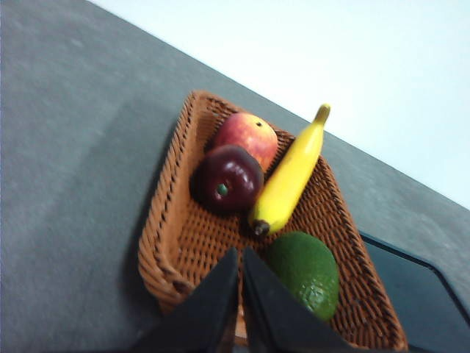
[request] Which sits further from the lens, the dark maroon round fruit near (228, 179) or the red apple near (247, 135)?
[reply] The red apple
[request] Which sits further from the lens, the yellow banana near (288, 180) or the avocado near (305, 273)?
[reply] The yellow banana
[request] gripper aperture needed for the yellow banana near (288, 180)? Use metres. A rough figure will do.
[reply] 0.04 m
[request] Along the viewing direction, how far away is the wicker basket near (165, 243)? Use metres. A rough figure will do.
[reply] 0.19 m
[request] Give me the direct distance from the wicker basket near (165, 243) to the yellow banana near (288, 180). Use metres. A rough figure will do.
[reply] 0.18 m
